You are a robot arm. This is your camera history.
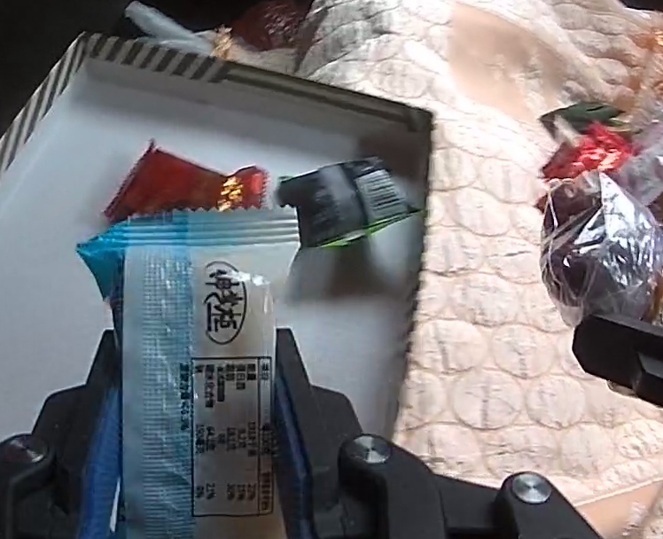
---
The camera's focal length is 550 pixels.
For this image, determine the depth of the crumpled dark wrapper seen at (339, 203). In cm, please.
26.7 cm
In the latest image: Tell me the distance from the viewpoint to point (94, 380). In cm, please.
9.2 cm
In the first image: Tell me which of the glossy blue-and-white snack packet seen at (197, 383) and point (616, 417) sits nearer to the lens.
the glossy blue-and-white snack packet seen at (197, 383)
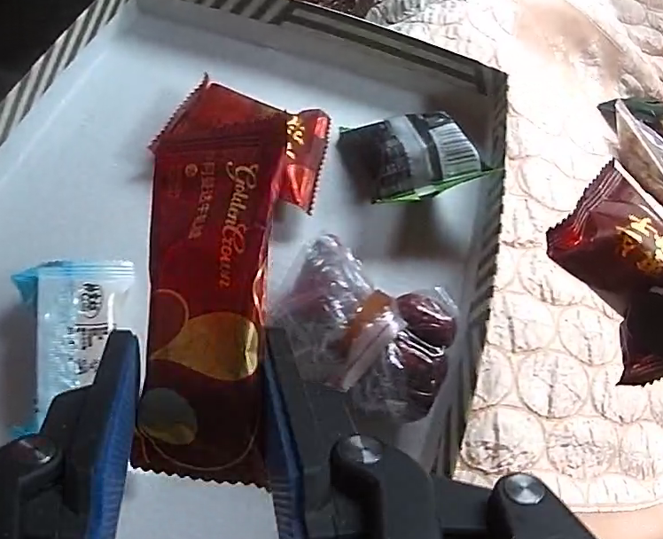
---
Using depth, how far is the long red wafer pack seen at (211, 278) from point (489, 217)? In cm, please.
16.5 cm
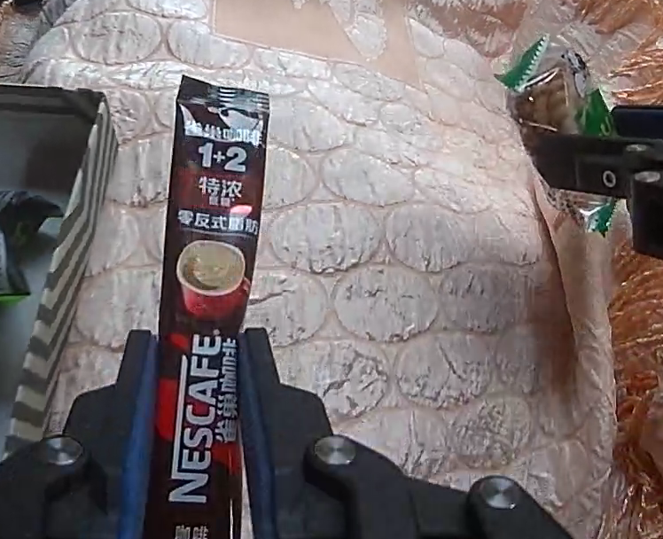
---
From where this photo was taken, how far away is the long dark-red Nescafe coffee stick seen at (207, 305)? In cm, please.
11.8 cm
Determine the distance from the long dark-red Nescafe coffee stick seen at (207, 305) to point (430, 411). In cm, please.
11.3 cm
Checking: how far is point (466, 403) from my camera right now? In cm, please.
20.4 cm
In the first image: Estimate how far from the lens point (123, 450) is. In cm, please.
9.2 cm
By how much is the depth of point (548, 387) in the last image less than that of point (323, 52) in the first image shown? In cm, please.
18.1 cm
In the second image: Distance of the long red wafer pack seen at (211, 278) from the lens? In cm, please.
11.4 cm
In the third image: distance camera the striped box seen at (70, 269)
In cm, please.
16.2 cm
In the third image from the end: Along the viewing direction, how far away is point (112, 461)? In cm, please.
8.6 cm
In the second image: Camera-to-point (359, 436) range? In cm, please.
8.9 cm
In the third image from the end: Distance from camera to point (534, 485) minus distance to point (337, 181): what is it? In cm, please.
-19.3 cm
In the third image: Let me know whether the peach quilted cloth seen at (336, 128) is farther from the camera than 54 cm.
nope
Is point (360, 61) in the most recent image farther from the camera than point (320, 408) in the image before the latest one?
yep
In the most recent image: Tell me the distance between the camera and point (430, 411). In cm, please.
19.8 cm
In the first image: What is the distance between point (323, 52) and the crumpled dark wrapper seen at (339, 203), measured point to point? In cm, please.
19.3 cm
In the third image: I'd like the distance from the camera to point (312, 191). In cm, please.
22.1 cm
